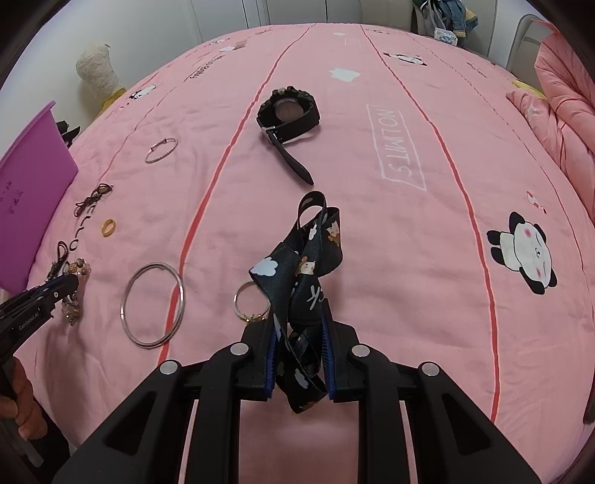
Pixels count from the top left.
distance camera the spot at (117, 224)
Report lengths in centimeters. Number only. 19.8
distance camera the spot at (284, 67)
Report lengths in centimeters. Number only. 35.6
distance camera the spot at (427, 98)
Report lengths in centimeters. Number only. 27.3
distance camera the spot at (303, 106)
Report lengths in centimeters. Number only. 21.4
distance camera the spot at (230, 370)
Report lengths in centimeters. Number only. 6.5
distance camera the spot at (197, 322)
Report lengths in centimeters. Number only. 14.4
